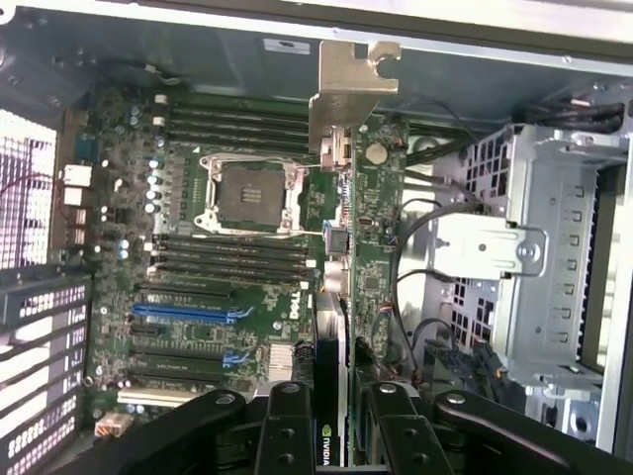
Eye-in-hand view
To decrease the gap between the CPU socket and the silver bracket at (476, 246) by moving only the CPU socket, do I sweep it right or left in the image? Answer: right
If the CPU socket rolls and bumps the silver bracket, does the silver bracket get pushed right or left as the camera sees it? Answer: right
